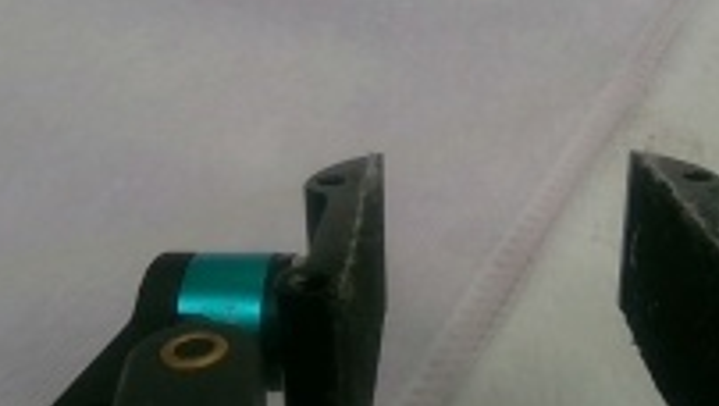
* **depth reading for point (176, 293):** 81 mm
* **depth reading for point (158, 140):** 183 mm
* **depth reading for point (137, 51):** 202 mm
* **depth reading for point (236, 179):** 175 mm
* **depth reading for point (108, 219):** 171 mm
